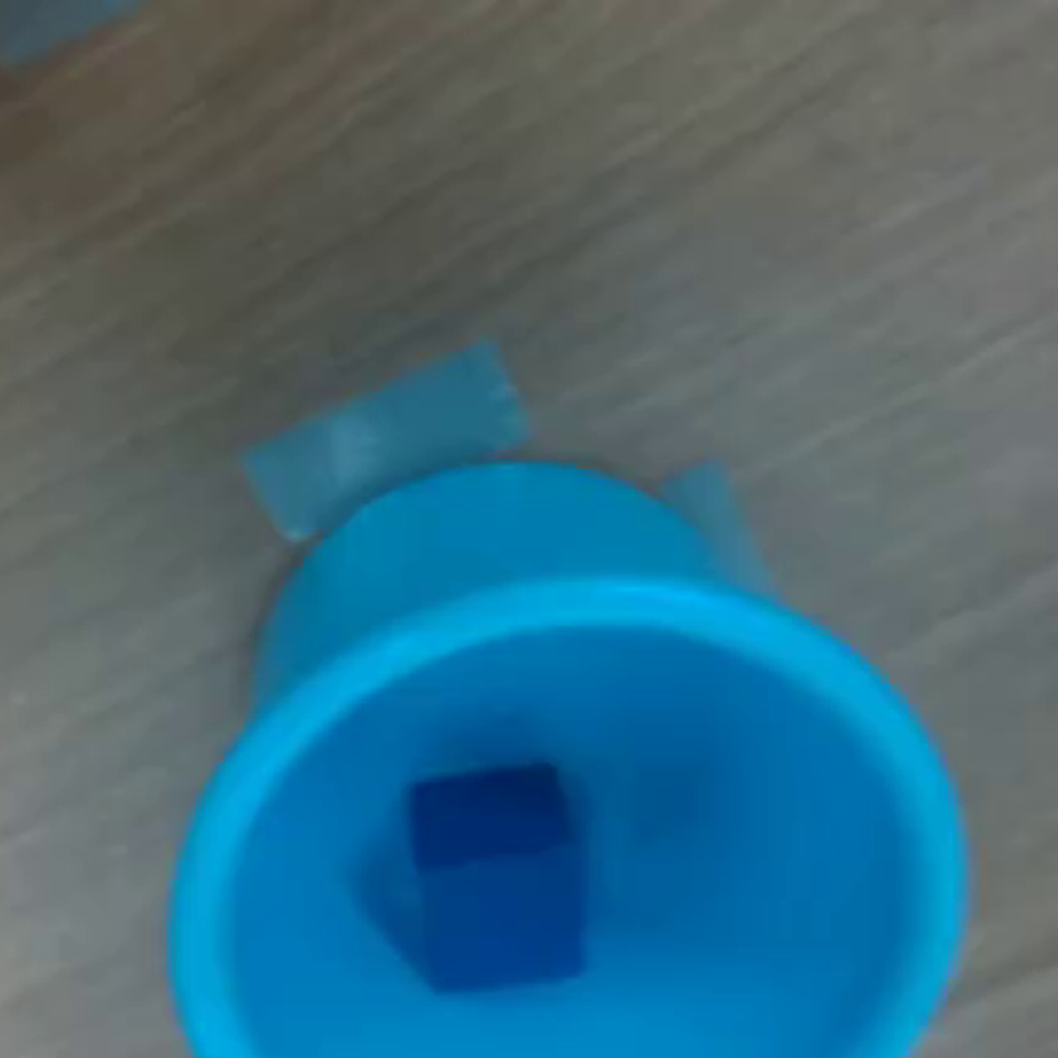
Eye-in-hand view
<question>Could a parallel gripper set to 1 centimeter close around the blue cube near [494, 844]? True or false?</question>
<answer>false</answer>
